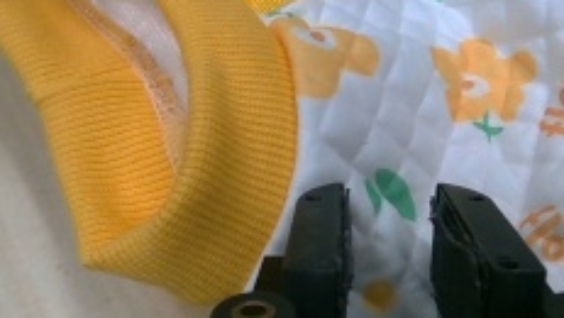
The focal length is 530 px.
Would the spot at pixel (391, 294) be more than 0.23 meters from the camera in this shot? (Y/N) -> N
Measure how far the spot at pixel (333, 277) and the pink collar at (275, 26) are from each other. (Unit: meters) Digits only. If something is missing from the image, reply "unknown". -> unknown
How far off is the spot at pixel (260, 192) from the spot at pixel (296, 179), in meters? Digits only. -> 0.007
